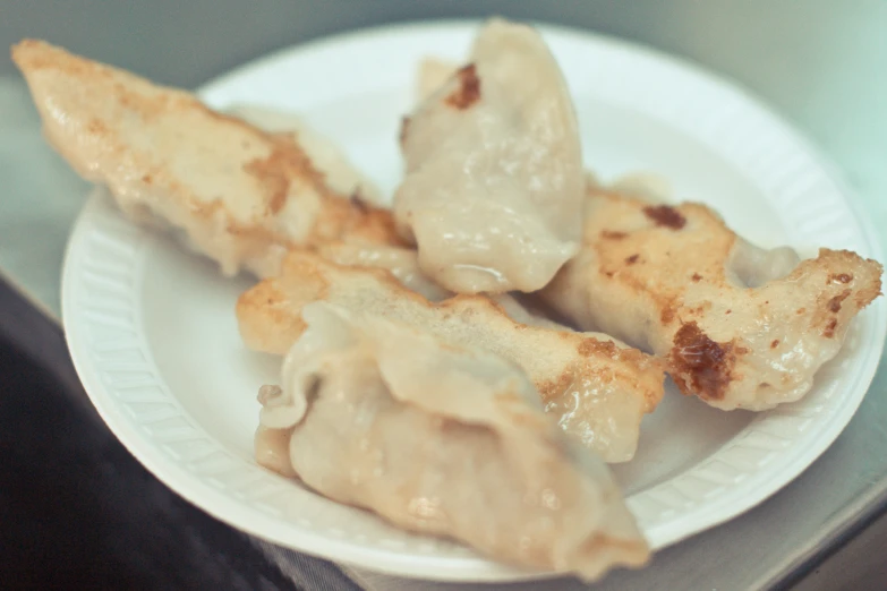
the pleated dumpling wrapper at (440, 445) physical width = 1.5 inches.
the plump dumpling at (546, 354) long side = 3.5 inches.
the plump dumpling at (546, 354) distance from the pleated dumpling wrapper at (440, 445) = 1.4 inches.
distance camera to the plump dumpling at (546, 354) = 9.9 inches.
